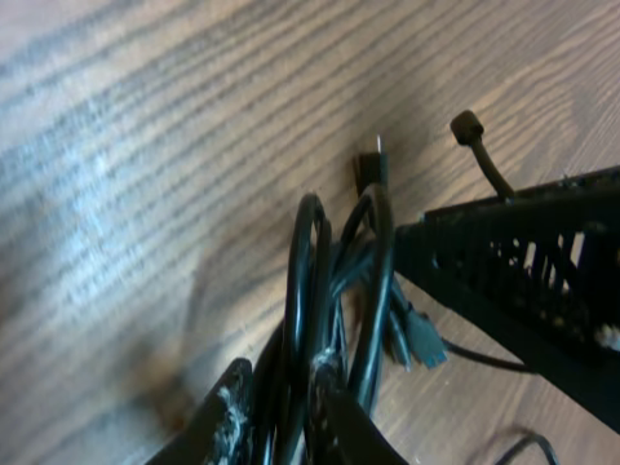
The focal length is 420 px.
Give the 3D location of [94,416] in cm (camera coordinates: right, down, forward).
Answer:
(-6.7, 5.7, 12.5)

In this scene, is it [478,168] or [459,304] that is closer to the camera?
[459,304]

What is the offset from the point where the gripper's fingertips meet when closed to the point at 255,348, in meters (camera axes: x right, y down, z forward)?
(-0.015, 0.010, 0.065)

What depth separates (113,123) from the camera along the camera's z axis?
132mm

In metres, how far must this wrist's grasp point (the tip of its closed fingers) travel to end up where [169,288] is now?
0.064

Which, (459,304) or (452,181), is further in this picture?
(452,181)

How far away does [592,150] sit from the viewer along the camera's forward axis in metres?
0.356

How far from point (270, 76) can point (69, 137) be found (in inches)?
3.17

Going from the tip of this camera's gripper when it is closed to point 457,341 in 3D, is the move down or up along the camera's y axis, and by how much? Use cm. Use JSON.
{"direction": "down", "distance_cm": 2.7}

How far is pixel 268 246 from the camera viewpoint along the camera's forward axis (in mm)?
165

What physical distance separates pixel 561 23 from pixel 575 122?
76 mm

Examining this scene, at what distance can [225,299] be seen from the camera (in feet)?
0.503

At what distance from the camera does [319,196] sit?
0.182 m

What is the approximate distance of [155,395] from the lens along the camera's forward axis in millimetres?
137

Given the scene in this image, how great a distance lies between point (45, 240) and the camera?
0.391 feet

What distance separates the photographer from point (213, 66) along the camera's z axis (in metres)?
0.154

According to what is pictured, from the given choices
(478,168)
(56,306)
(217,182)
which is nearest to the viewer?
(56,306)

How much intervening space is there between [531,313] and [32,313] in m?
0.144

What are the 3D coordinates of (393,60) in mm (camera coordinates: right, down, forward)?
(42, -87, 213)

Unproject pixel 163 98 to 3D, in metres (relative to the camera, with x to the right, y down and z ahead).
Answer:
(-0.051, -0.046, 0.142)

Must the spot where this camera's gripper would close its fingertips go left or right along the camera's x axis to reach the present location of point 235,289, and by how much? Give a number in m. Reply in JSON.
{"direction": "left", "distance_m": 0.022}

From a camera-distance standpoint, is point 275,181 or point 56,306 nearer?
point 56,306

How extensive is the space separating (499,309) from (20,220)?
14.0cm

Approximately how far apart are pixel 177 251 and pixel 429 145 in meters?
0.148

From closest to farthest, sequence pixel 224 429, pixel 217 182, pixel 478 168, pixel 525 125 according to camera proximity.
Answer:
pixel 224 429 → pixel 217 182 → pixel 478 168 → pixel 525 125

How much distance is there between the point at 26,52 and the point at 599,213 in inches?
6.35

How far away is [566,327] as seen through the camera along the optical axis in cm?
11.9
